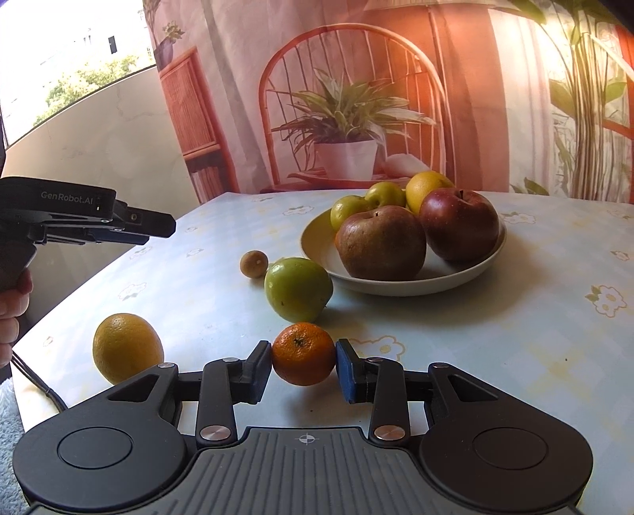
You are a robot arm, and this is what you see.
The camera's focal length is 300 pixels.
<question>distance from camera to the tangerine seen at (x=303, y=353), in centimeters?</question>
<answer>12.4 centimeters.</answer>
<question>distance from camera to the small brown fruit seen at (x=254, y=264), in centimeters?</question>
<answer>27.7 centimeters.</answer>
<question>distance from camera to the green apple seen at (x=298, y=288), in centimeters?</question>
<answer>19.2 centimeters.</answer>
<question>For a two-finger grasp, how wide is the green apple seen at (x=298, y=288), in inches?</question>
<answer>1.8 inches.</answer>
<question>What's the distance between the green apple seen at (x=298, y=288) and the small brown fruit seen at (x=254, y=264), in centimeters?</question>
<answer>9.7 centimeters.</answer>
